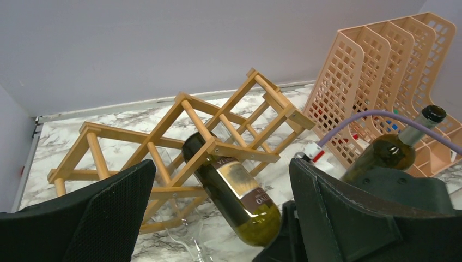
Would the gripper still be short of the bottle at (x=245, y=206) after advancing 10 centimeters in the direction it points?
no
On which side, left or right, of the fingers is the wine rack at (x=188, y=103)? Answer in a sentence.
Relative to the end effector, the wine rack at (x=188, y=103) falls on the left.
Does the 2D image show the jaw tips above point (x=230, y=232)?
Yes.
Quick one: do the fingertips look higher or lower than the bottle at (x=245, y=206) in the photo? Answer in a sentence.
The fingertips are higher in the photo.
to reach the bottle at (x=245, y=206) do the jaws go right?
yes
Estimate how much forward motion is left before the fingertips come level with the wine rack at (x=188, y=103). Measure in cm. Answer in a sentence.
The wine rack at (x=188, y=103) lies ahead of the gripper tips, along the gripper axis, by 21.2 centimeters.
